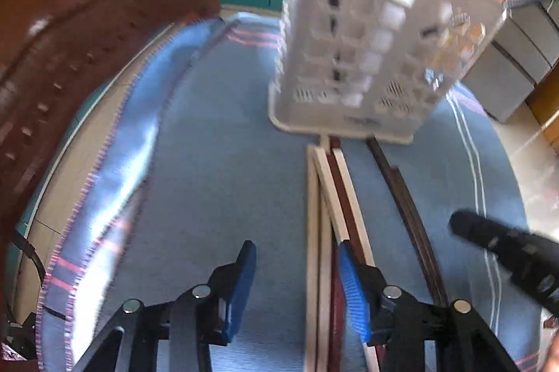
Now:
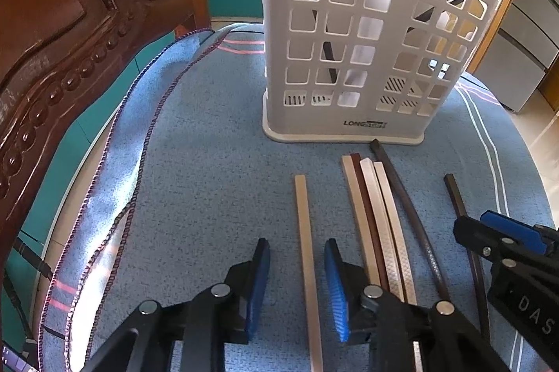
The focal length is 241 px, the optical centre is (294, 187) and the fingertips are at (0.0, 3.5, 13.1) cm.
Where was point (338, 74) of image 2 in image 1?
[346, 76]
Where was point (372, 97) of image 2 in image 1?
[373, 99]
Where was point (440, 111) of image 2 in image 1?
[430, 116]
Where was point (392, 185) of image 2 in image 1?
[387, 181]
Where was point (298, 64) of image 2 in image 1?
[312, 64]
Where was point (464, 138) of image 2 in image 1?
[450, 142]
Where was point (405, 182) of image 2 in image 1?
[397, 179]
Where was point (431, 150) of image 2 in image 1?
[419, 151]
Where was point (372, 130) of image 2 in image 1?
[369, 128]
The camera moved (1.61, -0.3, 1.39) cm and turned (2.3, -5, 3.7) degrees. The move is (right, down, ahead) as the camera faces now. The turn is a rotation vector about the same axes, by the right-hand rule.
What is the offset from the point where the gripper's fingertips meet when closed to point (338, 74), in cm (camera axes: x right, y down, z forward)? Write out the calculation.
Same point in image 1: (346, 76)
Lens distortion: large, but it has little effect on this depth
With the camera's turn undone = (346, 76) rotated by (-2.3, 5, -3.7) degrees = (360, 81)
Disparity in x = 360 − 338 = 22 px
Pixels from centre = 360 − 294 = 66 px
Depth = (focal length × move right − pixels from centre × move ahead) / disparity = (241 × 1.61 − 66 × 1.39) / 22 = (388.01 − 91.74) / 22 = 296.27 / 22 = 13.5 cm
Right of the camera ≈ 2.7 cm
Down from the camera ≈ -6.9 cm
From the fingertips = (right, down, depth) − fingertips = (2.7, -6.9, 13.5) − (0.0, 3.5, 13.1) = (2.7, -10.4, 0.4) cm
Would the fingertips close on that exact spot? no
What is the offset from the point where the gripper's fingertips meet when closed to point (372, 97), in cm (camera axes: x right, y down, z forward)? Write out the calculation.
Same point in image 1: (373, 99)
Lens distortion: small
With the camera's turn undone = (373, 99) rotated by (-2.3, 5, -3.7) degrees = (390, 102)
Disparity in x = 390 − 372 = 18 px
Pixels from centre = 390 − 294 = 96 px
Depth = (focal length × move right − pixels from centre × move ahead) / disparity = (241 × 1.61 − 96 × 1.39) / 18 = (388.01 − 133.44) / 18 = 254.57 / 18 = 14.1 cm
Right of the camera ≈ 5.0 cm
Down from the camera ≈ -5.8 cm
From the fingertips = (right, down, depth) − fingertips = (5.0, -5.8, 14.1) − (0.0, 3.5, 13.1) = (5.0, -9.3, 1.0) cm
Would the fingertips close on that exact spot? no
